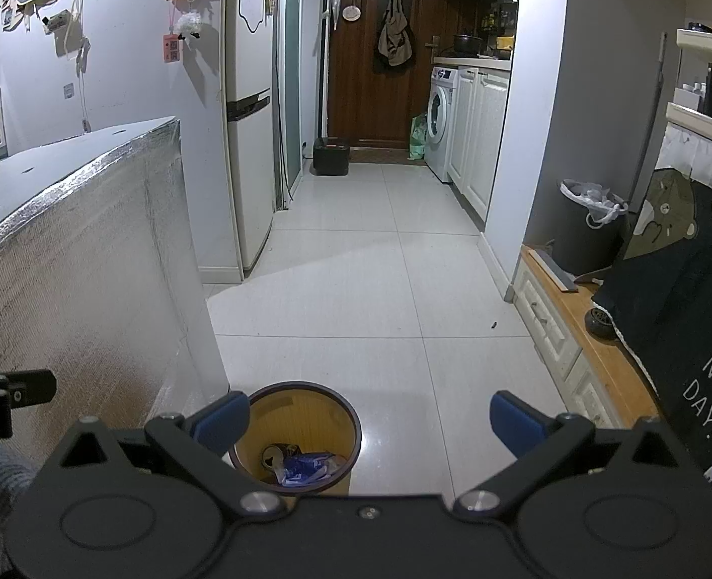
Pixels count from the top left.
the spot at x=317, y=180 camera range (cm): 250
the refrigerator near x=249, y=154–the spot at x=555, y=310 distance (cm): 123
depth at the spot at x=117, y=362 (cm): 45
